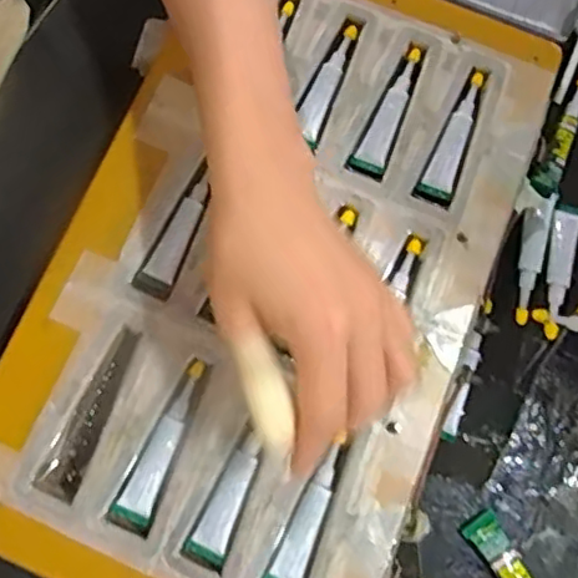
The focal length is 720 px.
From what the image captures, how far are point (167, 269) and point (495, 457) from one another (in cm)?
21.7

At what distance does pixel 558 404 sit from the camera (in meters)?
0.44

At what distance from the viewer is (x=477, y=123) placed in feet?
1.38

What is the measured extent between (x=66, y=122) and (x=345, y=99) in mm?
180

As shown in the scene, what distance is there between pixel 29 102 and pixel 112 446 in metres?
0.23

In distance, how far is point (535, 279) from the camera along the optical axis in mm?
444

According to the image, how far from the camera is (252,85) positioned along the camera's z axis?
31.4 cm

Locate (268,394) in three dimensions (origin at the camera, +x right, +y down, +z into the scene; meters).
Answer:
(-0.009, 0.043, 0.309)

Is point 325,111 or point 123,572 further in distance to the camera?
point 325,111

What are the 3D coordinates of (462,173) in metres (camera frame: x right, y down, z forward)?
(0.101, -0.068, 0.417)

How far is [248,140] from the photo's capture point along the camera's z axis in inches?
12.23

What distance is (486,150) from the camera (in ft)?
1.36

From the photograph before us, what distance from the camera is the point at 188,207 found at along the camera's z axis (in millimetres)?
406

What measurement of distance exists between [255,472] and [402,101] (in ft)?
0.74

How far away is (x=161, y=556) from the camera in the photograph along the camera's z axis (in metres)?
0.38

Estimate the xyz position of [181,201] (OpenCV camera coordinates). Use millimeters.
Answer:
(-62, -51, 407)

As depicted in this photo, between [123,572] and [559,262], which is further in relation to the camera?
[559,262]

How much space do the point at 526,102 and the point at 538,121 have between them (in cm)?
1.3

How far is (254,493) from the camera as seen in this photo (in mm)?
389

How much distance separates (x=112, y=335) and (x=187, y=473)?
0.08m

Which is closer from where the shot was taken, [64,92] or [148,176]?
[148,176]
